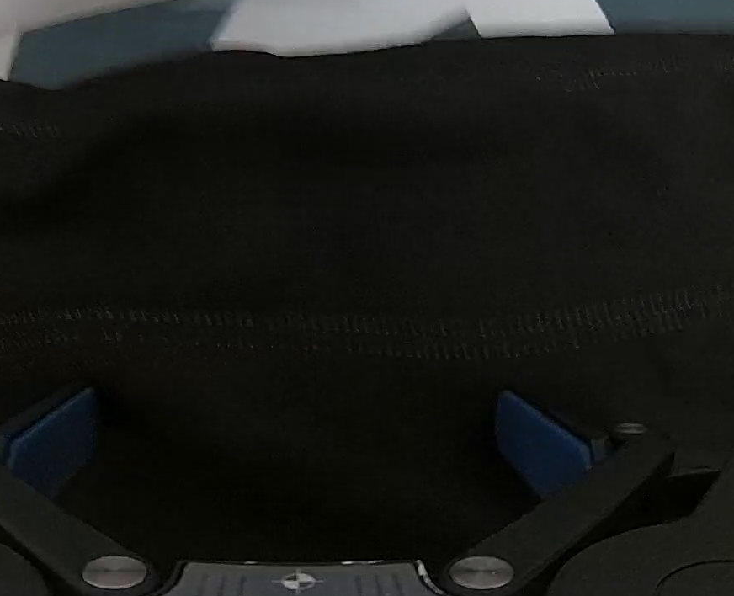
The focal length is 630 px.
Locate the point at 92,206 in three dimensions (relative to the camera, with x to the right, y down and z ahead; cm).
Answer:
(-8.0, -2.6, 17.1)

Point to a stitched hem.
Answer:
(294, 326)

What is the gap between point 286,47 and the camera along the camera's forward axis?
0.741ft

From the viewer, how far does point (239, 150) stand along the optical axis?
17.8cm

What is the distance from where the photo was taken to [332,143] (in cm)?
18.0

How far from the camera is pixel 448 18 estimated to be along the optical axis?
0.235m

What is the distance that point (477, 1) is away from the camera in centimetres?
24.1

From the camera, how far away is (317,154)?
179mm

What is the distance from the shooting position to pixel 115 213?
0.562 ft

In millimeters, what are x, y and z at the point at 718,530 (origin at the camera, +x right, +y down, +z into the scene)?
(45, 30, 68)

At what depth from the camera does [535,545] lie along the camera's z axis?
0.231ft
